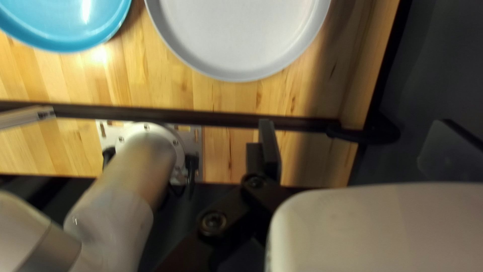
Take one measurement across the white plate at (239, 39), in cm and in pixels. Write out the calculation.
Actual span ~ 21.1 cm
Edge pixels: (164, 40), (312, 40)
Span in pixels = 312 - 164 = 148 px
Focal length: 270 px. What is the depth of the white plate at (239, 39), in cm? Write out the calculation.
Distance = focal length * actual span / span in pixels = 270 * 21.1 / 148 = 38.5 cm
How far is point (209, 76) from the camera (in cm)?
40.2
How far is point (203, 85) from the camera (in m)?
0.437
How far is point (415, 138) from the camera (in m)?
0.424
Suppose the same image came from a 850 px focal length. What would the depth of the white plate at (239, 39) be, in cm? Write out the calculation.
Distance = focal length * actual span / span in pixels = 850 * 21.1 / 148 = 121.2 cm
